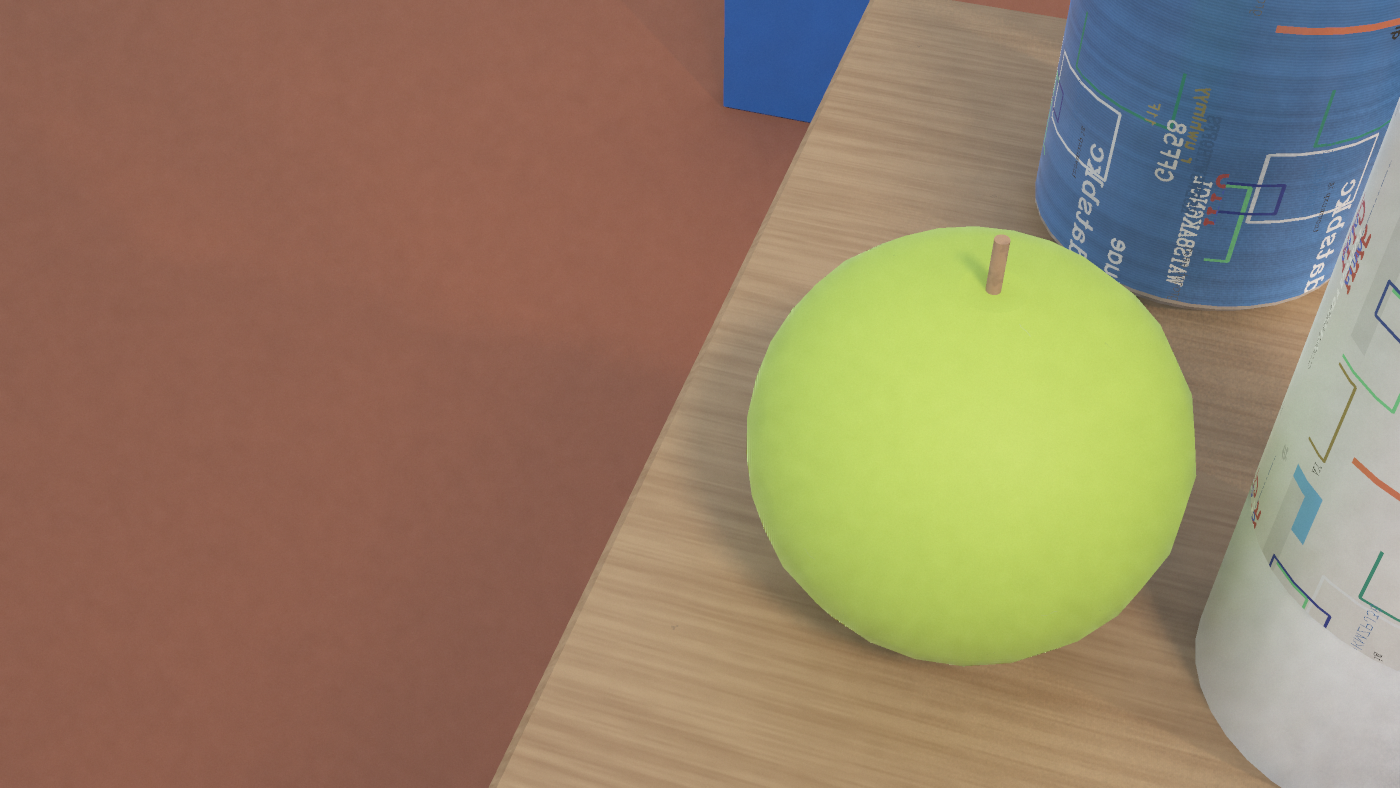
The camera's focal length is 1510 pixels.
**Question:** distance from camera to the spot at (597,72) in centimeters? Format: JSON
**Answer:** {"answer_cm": 182.8}

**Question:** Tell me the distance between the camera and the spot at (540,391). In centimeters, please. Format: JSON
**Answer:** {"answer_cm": 143.5}

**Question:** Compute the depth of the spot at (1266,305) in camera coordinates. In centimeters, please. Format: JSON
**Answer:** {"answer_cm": 33.6}

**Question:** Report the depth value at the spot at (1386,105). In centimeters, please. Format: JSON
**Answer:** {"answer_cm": 30.6}

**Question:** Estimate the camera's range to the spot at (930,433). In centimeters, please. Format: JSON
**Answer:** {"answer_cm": 22.8}

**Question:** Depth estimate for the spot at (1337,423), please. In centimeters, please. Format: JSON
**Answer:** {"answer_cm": 21.3}

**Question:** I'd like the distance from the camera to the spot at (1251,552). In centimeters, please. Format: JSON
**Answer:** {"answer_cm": 24.4}

